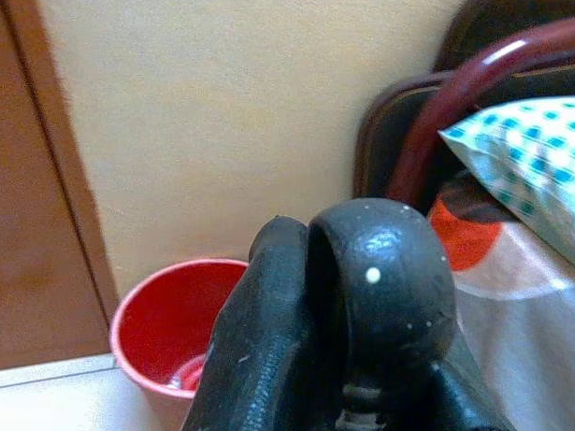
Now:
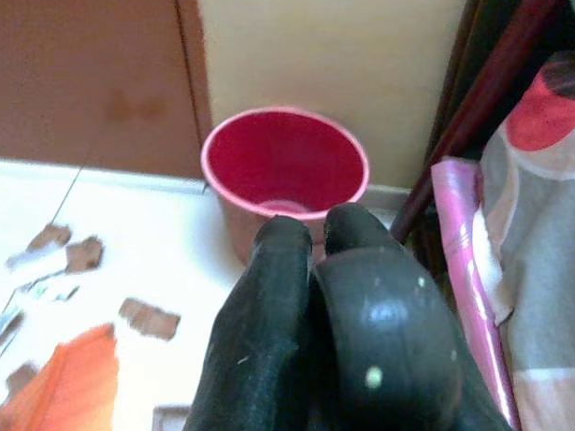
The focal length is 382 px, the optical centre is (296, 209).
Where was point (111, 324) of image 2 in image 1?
out of view
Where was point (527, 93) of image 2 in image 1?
[434, 216]
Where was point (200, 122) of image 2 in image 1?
[100, 292]
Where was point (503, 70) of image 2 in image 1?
[406, 198]
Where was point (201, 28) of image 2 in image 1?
[92, 199]
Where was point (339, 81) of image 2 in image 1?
[251, 224]
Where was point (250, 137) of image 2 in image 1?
[163, 299]
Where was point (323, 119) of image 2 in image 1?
[242, 262]
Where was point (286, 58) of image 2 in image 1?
[192, 213]
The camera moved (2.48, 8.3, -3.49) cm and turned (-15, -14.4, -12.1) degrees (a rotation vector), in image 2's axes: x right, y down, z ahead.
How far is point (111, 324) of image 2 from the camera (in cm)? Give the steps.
Match in image 1: out of view, so can't triangulate
Depth ≈ 73.6 cm
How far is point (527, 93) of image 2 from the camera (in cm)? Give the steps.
Match in image 1: (434, 216)
Lens distortion: small
Without the rotation = (434, 216) rotated by (15, 14.4, 12.1) degrees = (566, 154)
Shift in y = 154 − 93 = 61 px
Pixels from centre = 154 − 209 = -55 px
Depth = (focal length × move down − pixels from centre × move ahead) ÷ shift = (382 × 8.3 − (-55) × (-3.49)) ÷ 61 = (3170.6 − 191.95) ÷ 61 = 2978.65 ÷ 61 = 48.8 cm
